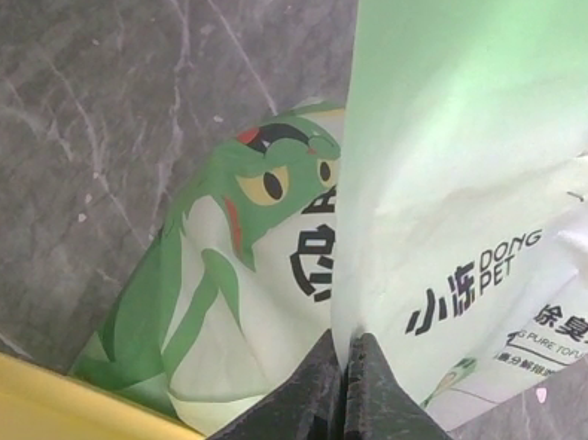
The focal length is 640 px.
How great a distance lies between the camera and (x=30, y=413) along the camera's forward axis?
0.234m

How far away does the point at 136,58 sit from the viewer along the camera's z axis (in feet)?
1.241

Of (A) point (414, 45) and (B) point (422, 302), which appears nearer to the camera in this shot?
(A) point (414, 45)

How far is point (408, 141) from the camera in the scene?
0.455 ft

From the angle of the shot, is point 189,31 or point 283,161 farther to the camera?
point 189,31

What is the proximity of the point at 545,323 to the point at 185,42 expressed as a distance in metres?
0.273

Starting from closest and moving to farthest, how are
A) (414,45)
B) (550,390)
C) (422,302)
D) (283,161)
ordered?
1. (414,45)
2. (422,302)
3. (283,161)
4. (550,390)

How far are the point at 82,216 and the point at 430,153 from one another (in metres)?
0.253

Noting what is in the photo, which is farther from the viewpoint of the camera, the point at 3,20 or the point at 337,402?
the point at 3,20

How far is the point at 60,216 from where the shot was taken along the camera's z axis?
0.350 metres

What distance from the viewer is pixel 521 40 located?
146 millimetres

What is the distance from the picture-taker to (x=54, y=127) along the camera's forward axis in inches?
14.11

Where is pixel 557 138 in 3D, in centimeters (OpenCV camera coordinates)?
(6.9, -2.1, 16.3)

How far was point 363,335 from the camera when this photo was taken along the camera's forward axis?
5.32 inches

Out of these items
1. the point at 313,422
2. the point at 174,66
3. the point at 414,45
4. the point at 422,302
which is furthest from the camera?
the point at 174,66

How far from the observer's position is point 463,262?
162mm

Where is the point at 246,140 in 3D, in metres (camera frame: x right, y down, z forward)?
(-0.019, -0.033, 0.278)

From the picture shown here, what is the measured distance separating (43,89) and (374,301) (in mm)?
275

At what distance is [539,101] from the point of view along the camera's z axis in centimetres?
15.4

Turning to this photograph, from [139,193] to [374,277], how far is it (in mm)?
243

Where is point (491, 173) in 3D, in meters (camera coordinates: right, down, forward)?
(0.049, -0.011, 0.153)

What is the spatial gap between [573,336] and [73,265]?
25.1 centimetres

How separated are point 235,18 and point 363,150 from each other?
0.959ft
